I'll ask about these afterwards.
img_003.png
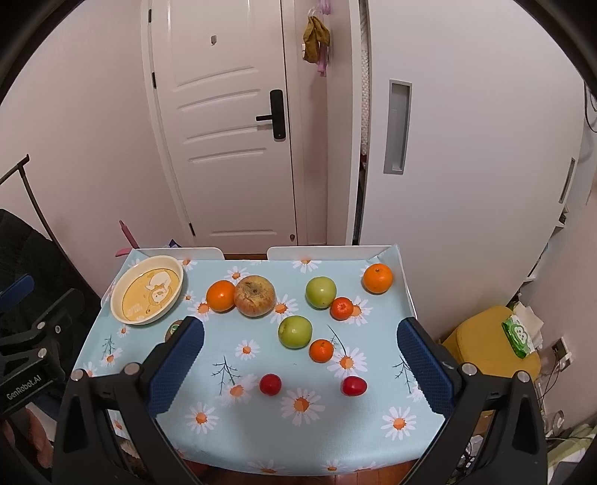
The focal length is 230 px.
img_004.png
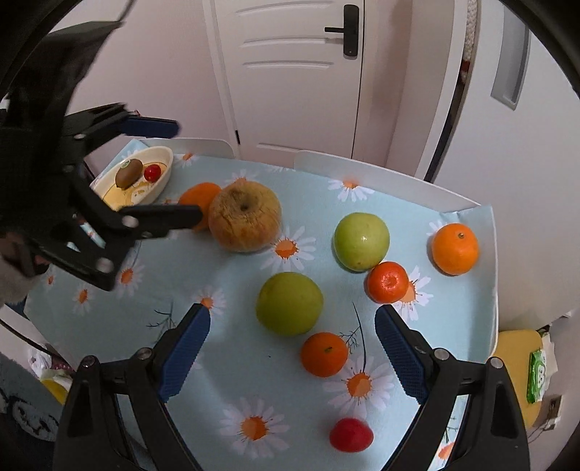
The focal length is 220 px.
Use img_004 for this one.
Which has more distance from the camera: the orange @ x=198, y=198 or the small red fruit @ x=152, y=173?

small red fruit

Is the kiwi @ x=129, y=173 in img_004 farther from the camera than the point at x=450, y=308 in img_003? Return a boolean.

False

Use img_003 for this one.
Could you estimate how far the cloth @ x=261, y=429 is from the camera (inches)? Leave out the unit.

9.6

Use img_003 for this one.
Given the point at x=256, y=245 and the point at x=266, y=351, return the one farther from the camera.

point at x=256, y=245

